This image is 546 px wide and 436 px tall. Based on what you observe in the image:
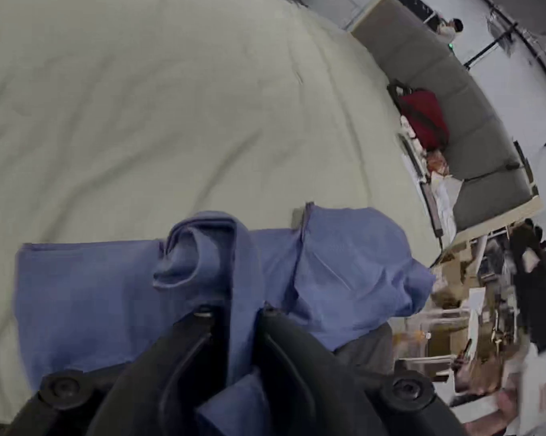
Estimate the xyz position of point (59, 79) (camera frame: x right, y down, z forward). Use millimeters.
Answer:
(-233, -154, 143)

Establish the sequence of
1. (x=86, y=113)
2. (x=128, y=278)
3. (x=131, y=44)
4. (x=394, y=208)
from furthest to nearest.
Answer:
1. (x=394, y=208)
2. (x=131, y=44)
3. (x=86, y=113)
4. (x=128, y=278)

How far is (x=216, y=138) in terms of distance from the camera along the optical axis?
236mm

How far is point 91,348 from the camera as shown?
0.346 ft

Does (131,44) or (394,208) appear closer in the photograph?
(131,44)

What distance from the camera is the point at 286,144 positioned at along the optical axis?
0.294m

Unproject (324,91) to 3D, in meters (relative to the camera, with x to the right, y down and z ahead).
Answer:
(0.116, -0.259, 0.424)

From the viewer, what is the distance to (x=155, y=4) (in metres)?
0.260

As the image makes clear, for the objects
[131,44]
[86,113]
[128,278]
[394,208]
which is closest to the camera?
[128,278]

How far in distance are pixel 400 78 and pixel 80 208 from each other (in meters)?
1.147

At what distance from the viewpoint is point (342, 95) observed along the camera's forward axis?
0.469 metres

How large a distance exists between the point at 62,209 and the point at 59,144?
0.066 meters

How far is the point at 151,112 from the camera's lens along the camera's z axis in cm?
20.0

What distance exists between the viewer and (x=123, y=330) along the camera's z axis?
0.120m

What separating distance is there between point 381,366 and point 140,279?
354 millimetres

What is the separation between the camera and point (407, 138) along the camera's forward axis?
2.146ft

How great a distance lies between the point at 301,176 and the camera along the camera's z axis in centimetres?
28.9

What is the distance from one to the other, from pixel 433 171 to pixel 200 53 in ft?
2.497

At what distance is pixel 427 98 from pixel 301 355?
94.9 centimetres

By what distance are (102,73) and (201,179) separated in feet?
0.605

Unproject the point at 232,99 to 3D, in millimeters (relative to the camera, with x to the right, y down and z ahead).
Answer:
(-50, -155, 269)

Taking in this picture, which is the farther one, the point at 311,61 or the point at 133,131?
the point at 311,61

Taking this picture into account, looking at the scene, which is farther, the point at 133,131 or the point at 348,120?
the point at 348,120
